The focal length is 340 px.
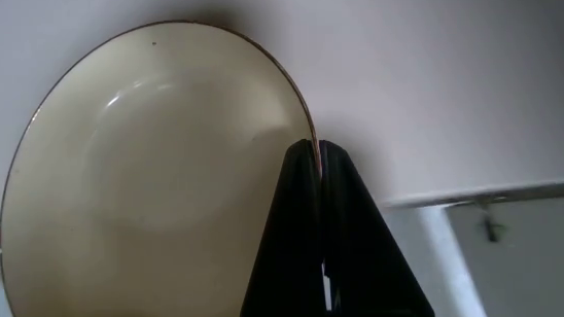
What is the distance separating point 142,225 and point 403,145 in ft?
0.462

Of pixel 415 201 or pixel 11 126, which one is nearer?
pixel 415 201

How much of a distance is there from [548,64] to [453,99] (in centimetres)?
4.7

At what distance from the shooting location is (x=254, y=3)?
20.6 centimetres

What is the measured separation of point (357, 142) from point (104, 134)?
13.6 centimetres

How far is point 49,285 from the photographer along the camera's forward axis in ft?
0.535

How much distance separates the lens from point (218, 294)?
6.40 inches

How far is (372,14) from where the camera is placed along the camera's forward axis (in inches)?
7.36

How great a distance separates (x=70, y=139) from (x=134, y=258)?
72mm

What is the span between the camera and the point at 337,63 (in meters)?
0.185

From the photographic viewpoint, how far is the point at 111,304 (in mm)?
167

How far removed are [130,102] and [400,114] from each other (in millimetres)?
143

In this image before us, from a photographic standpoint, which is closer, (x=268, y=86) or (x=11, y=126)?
(x=268, y=86)

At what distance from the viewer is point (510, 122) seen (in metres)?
0.158

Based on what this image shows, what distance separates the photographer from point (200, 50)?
169 millimetres

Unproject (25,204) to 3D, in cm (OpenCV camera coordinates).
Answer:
(-12.7, 2.3, 17.1)

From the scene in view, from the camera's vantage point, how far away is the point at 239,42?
158 mm

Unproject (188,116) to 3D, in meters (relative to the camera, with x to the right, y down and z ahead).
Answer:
(-0.048, -0.022, 0.178)

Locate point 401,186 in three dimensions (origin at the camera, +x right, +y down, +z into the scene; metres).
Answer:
(0.058, 0.014, 0.163)

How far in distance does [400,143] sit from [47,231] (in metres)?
0.183
